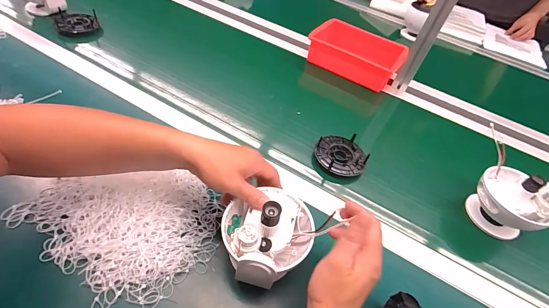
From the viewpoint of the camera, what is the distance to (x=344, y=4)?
1.269 meters

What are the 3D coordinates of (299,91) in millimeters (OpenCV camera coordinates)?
(75, -187, 875)

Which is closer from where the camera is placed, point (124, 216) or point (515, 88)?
point (124, 216)

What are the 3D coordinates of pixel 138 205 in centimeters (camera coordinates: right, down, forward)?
(-19.1, 7.2, 40.8)

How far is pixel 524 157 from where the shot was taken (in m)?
0.662

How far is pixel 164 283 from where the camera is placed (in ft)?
1.221

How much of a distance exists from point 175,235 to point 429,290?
14.81 inches

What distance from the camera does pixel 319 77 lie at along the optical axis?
2.705 feet

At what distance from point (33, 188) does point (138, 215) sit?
179 millimetres

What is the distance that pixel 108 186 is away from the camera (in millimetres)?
424

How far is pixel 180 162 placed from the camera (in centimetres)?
36.2

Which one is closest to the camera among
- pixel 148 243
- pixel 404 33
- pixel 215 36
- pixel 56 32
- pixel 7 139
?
pixel 7 139

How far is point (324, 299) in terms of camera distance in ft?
0.955

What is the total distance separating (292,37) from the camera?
0.901 meters

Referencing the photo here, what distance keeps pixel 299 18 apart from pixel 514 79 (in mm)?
922

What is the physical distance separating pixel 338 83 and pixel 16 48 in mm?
769

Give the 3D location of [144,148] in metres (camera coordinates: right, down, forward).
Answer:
(-0.156, -0.007, 0.348)

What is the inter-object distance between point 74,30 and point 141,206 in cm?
58.5

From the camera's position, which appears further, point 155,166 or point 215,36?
point 215,36

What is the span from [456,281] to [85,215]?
54.7 cm

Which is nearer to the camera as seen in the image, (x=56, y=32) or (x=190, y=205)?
(x=190, y=205)

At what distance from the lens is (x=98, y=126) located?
0.344m

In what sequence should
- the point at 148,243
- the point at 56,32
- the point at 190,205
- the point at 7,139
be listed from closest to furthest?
the point at 7,139
the point at 148,243
the point at 190,205
the point at 56,32
